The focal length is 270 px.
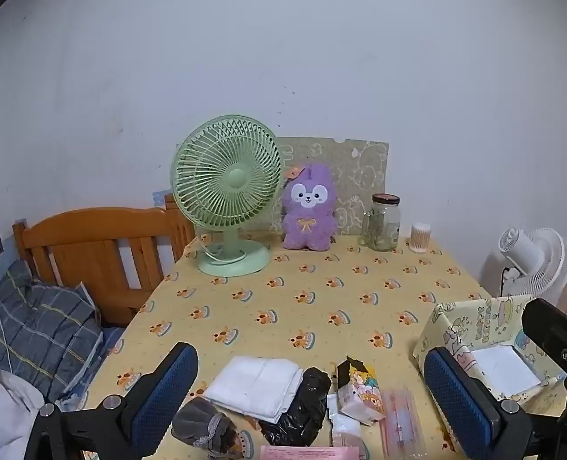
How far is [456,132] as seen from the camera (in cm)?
66.1

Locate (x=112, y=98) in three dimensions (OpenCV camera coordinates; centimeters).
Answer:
(-54.5, -43.5, 66.0)

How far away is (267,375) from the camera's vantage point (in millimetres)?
246

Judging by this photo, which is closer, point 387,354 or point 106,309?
point 387,354

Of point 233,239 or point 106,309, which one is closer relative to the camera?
point 233,239

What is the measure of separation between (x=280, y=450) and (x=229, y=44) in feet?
2.80

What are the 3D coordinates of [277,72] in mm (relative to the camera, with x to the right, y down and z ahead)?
(-25, -426, 646)

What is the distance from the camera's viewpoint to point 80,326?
2.158ft

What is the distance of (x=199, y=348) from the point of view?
0.35 m

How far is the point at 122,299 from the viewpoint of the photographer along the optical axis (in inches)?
33.04

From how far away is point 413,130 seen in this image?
0.67 m

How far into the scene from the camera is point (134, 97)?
2.176 ft

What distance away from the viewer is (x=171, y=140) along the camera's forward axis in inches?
27.87

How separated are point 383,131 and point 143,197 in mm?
721

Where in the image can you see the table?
[307, 307]

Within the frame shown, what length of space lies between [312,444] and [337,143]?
677mm

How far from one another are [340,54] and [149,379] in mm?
787

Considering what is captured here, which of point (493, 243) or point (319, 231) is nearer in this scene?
point (319, 231)
